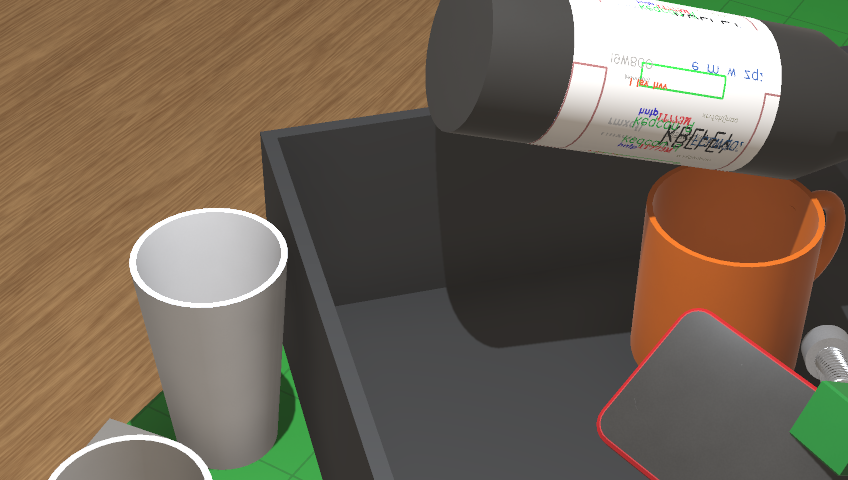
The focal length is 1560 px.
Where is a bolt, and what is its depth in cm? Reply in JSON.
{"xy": [826, 353], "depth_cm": 77.0}
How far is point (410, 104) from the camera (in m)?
2.629
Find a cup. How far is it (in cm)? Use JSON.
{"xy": [217, 339], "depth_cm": 69.7}
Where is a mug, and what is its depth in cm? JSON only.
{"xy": [736, 234], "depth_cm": 83.0}
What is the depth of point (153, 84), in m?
2.673
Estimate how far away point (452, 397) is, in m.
0.798
